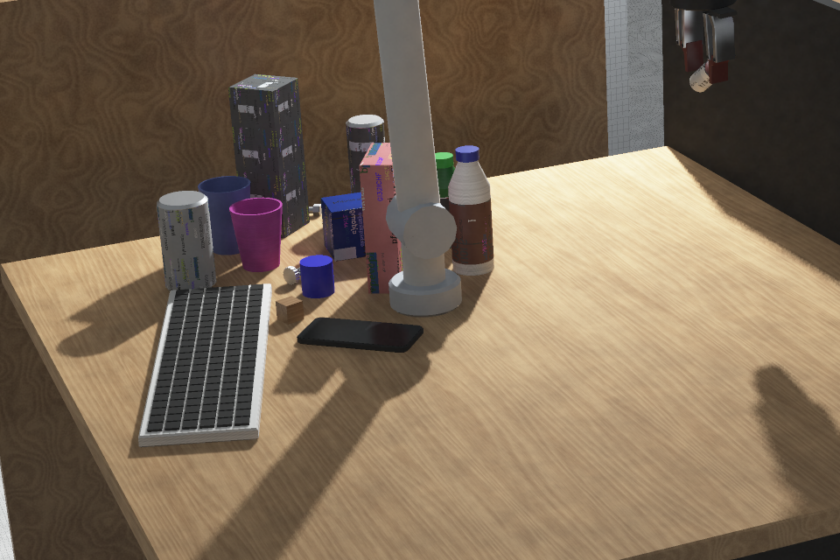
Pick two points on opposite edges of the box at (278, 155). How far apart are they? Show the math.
Real size: about 9.4 cm
Opposite edges: (236, 159), (304, 153)
Apparent size = sqrt((304 - 236)^2 + (159 - 153)^2) = 68 px
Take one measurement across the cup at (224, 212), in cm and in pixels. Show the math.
Real size: about 11.0 cm
Opposite edges: (224, 176), (224, 255)
Apparent size = 255 - 176 = 79 px
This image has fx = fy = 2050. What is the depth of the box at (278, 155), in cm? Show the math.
Depth = focal length * real size / apparent size = 2050 * 9.4 / 68 = 283.4 cm
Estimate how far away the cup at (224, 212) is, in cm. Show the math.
Depth = focal length * real size / apparent size = 2050 * 11.0 / 79 = 285.4 cm
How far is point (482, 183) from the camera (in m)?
2.608
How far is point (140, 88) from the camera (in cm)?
304.5
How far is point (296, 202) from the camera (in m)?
2.831
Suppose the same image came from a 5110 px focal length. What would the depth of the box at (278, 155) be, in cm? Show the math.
Depth = focal length * real size / apparent size = 5110 * 9.4 / 68 = 706.4 cm
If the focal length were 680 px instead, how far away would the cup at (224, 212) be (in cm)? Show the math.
Depth = focal length * real size / apparent size = 680 * 11.0 / 79 = 94.7 cm
